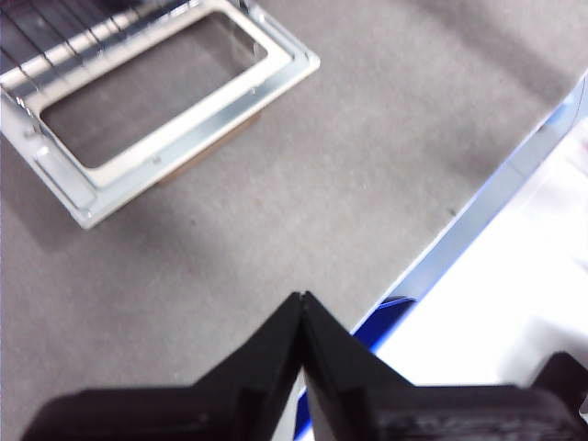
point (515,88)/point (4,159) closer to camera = Point (4,159)
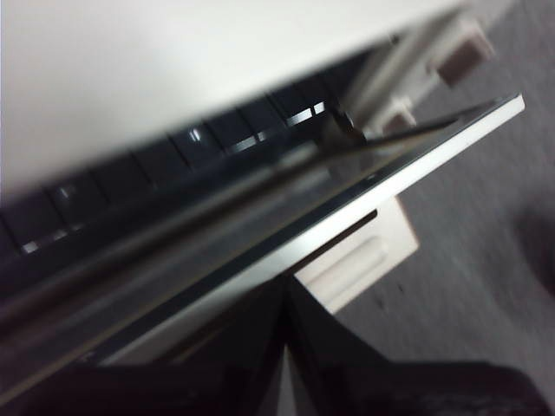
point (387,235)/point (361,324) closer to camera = Point (387,235)
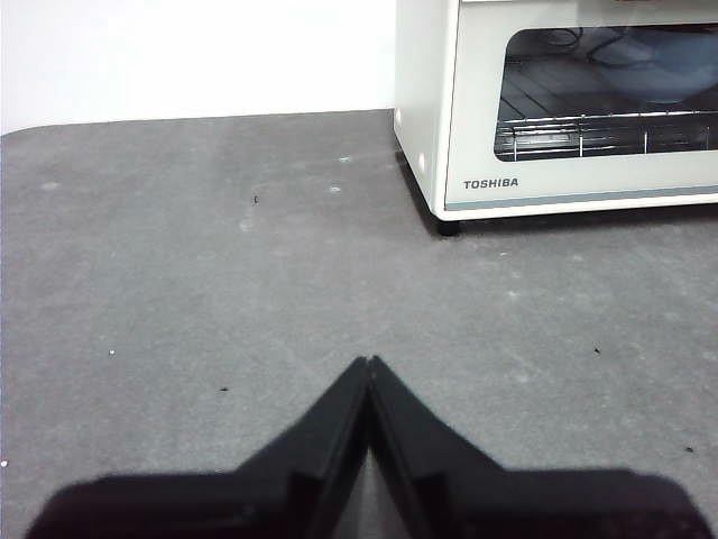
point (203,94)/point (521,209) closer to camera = Point (521,209)
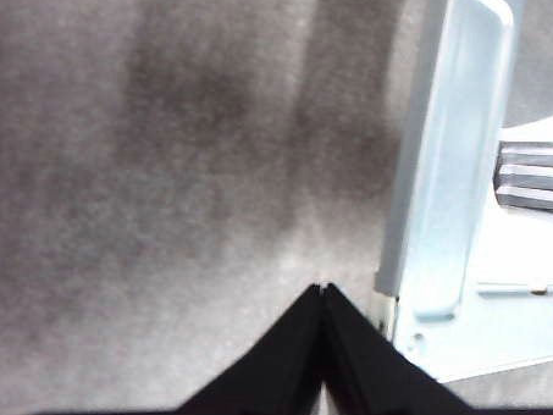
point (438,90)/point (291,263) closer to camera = Point (438,90)
